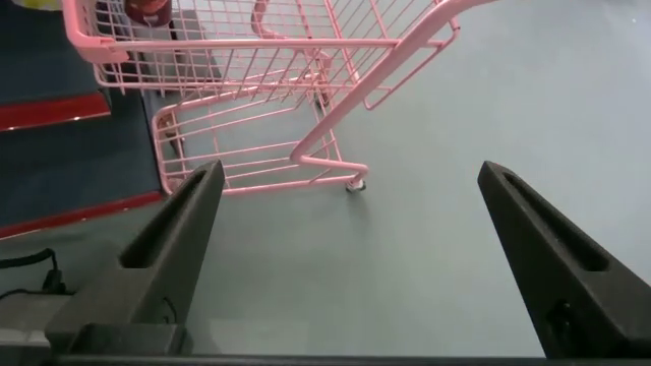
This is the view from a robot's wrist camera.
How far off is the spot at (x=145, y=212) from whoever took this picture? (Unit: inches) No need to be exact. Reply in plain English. The distance between the lens and the spot at (x=145, y=212) is 38 in.
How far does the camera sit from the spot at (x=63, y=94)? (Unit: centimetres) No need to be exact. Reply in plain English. The spot at (x=63, y=94) is at a depth of 55 cm.
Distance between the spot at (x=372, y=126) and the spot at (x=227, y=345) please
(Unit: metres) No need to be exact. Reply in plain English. The straight-line distance between the spot at (x=372, y=126) and the spot at (x=227, y=345) is 0.86 m.
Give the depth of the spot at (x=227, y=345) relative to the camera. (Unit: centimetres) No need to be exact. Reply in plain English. The estimated depth of the spot at (x=227, y=345) from the camera is 93 cm.
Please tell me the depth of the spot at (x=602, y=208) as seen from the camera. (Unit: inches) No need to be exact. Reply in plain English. Along the camera's viewing axis, the spot at (x=602, y=208) is 57 in out.
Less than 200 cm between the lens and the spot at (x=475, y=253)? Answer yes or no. yes
